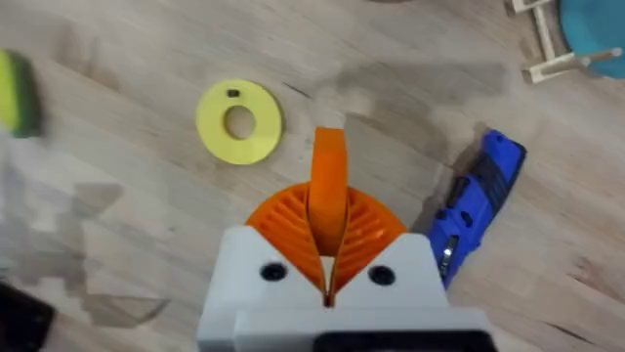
what depth is the point at (441, 225) at The point at (441, 225) is at a depth of 14.2 inches.
distance camera the point at (83, 117) In camera coordinates, the point at (83, 117) has a depth of 15.6 inches.
The point at (480, 252) is how far from the camera? The point at (480, 252) appears at a camera distance of 15.8 inches.
